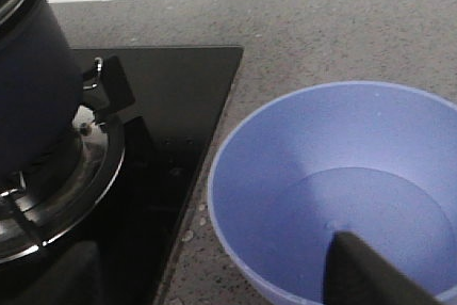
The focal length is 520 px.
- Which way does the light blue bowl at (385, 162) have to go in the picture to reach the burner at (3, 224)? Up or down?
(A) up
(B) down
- (B)
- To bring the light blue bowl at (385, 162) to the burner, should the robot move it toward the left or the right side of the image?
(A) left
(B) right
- (A)
